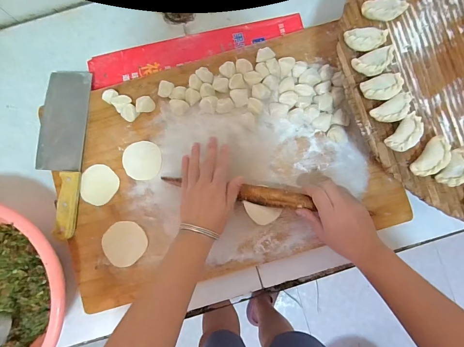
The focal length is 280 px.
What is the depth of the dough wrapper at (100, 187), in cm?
47.4
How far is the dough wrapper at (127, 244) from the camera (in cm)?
46.0
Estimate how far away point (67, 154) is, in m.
0.466
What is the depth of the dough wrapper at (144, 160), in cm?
47.4
